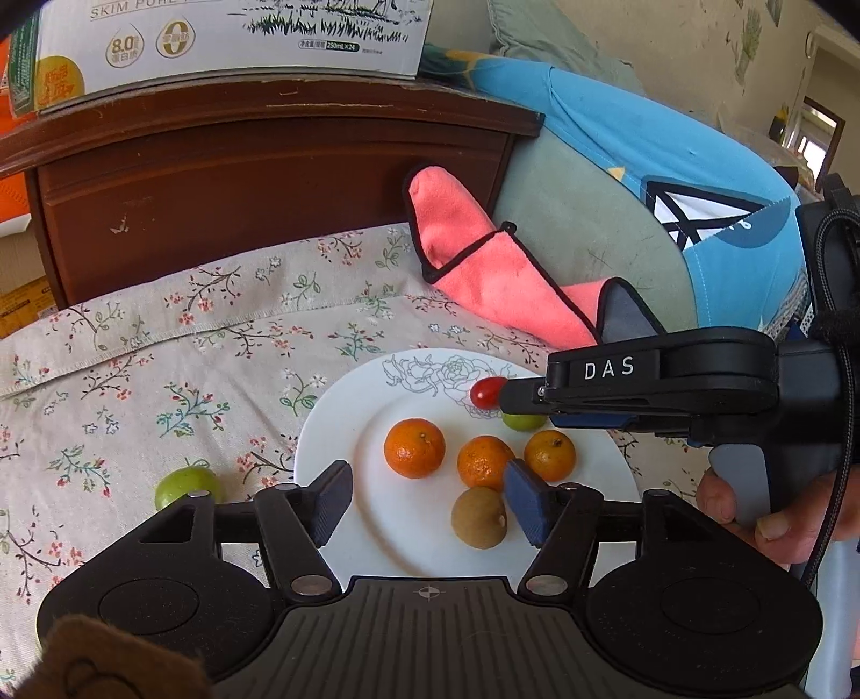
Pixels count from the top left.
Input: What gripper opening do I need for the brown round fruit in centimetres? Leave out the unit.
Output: 2.8
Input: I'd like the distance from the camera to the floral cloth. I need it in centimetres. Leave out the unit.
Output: 25.1
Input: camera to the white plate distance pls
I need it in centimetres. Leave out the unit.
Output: 22.2
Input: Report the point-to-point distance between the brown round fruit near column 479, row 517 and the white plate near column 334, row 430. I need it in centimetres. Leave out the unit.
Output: 9.4
